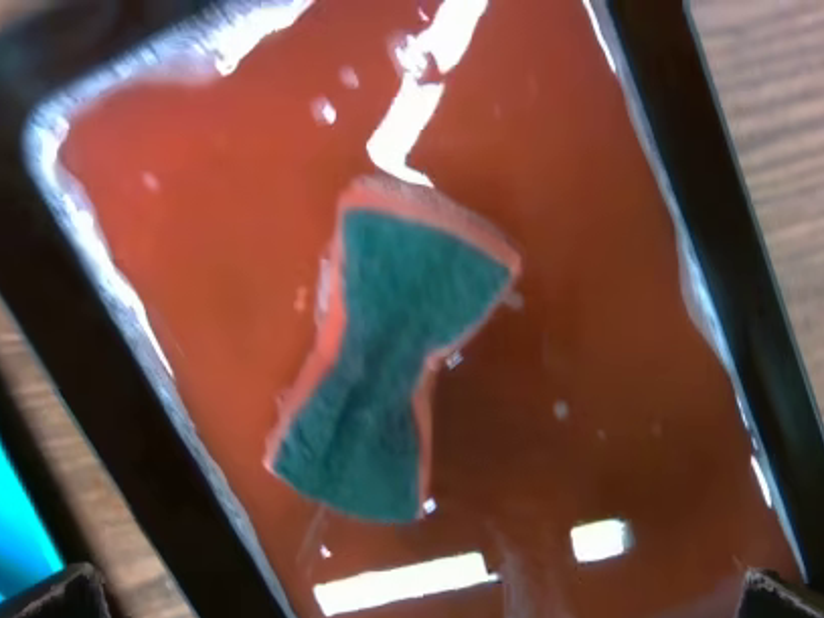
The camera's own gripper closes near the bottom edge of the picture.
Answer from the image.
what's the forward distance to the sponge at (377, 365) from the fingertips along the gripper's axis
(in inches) About 3.8 in.
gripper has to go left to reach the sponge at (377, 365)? Yes.
